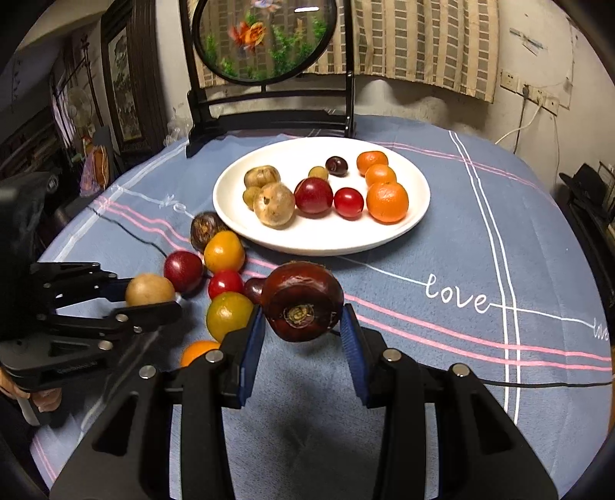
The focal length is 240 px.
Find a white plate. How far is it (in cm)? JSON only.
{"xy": [329, 235], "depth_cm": 23.2}
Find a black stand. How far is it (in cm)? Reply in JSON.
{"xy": [208, 127], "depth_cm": 47.0}
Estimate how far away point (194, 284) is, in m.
0.19
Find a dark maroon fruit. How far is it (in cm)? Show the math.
Position in the image: (336, 165)
Opposite edges: (325, 161), (347, 170)
Size in the image = sqrt((347 - 325)**2 + (170 - 161)**2) = 24 px
Actual size ~ 3.2 cm
Distance from the camera = focal length * actual size / size in the image = 240 * 3.2 / 24 = 32.0 cm
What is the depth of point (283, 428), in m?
0.12
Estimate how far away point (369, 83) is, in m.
0.80
